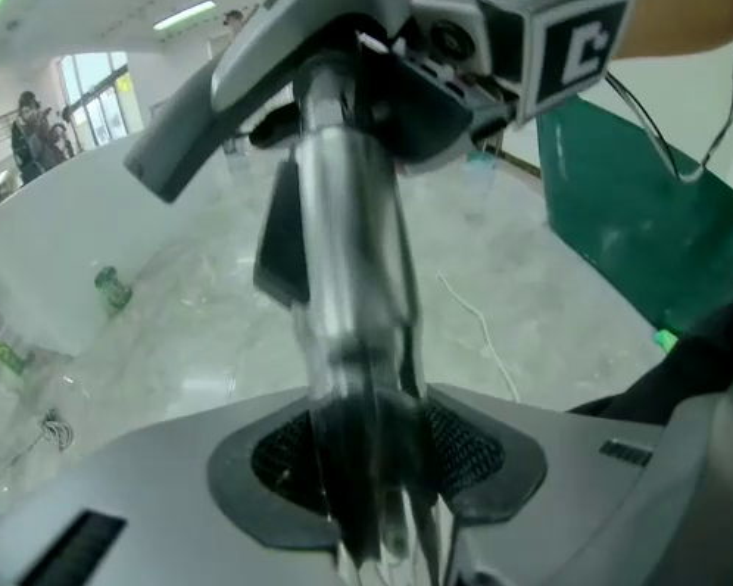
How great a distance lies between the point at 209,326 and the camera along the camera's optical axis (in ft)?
1.895

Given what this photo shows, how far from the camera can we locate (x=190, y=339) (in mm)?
546

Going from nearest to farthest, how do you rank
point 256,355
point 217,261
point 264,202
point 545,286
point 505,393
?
1. point 505,393
2. point 256,355
3. point 545,286
4. point 217,261
5. point 264,202

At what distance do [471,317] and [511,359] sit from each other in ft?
0.504

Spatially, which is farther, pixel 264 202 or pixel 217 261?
pixel 264 202

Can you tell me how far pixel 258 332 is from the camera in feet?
1.861

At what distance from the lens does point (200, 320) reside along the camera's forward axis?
1.943 feet

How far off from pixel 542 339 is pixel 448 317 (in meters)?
0.275

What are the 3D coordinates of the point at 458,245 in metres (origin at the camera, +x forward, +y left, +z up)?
(0.798, -0.353, 0.181)

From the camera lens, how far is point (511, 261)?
727 millimetres

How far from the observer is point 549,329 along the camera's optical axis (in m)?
0.527

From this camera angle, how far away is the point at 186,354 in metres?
0.514

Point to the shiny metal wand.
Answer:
(346,271)

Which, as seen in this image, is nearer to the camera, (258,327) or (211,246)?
(258,327)

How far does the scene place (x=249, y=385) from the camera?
469mm

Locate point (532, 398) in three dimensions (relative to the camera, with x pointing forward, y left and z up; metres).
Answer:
(0.413, -0.373, -0.247)

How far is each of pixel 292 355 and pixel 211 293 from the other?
39.7 centimetres

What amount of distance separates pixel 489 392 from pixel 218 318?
2.424 feet
